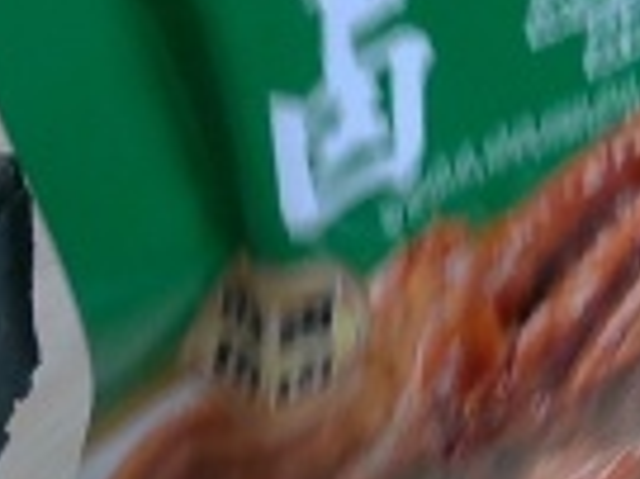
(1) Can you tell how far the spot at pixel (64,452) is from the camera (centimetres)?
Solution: 19 centimetres
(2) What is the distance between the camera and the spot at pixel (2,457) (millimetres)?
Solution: 182 millimetres
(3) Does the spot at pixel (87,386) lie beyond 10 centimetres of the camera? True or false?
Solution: True
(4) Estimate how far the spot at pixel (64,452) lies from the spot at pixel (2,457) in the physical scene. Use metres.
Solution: 0.01 metres
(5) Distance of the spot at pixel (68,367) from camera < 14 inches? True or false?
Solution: True
